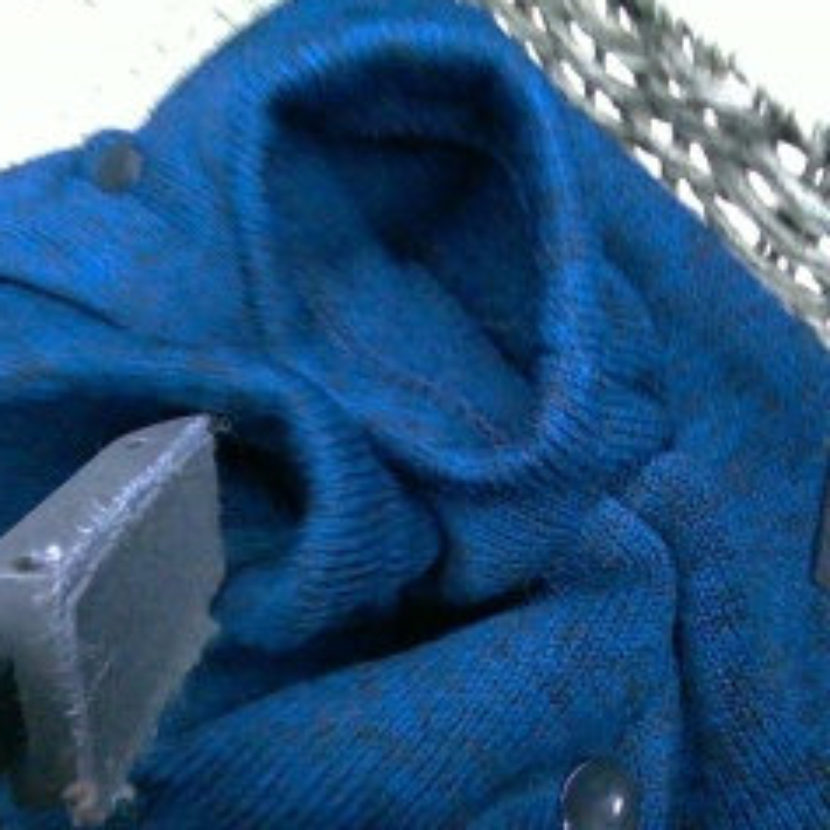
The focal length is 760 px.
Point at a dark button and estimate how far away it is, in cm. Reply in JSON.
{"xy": [593, 793], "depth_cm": 10.0}
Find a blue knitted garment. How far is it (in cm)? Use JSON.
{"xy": [386, 271], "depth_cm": 13.0}
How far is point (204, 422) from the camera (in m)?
0.10
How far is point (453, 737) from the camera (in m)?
0.10
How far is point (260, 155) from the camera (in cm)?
11.1
